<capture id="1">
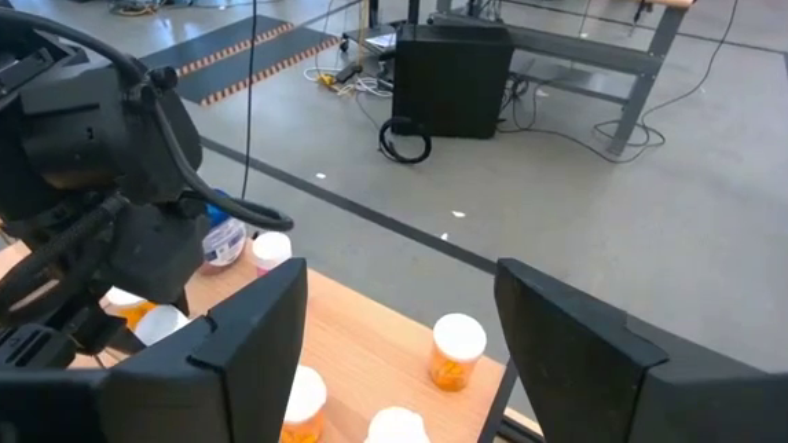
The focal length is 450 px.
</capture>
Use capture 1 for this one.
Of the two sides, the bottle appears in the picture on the left.
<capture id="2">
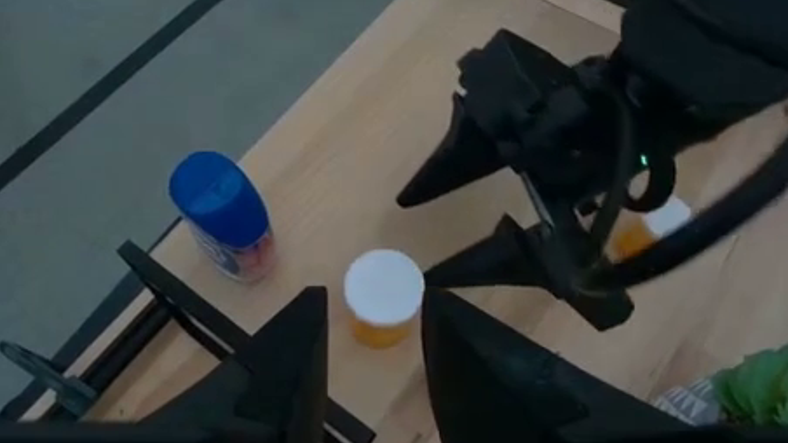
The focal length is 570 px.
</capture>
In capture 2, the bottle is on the left.
